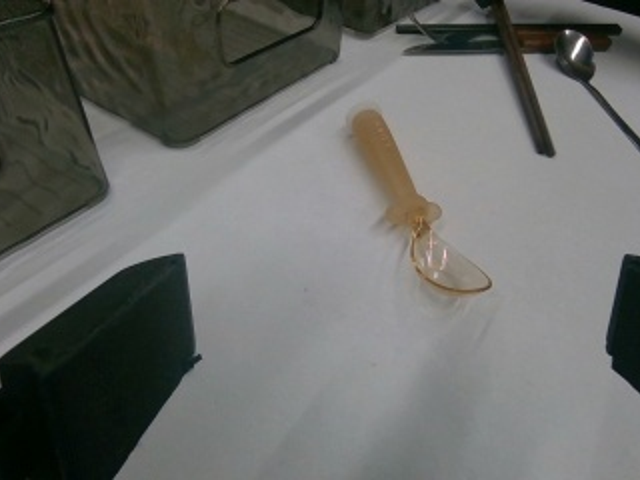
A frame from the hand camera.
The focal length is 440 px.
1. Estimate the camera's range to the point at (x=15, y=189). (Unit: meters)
0.168 m
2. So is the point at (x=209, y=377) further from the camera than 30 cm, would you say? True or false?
false
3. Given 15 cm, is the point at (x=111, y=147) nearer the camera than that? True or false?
false
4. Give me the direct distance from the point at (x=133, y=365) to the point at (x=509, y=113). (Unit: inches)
11.1 in
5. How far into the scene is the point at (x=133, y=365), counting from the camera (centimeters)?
7.0 cm
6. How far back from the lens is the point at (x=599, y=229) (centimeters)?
20.9 cm
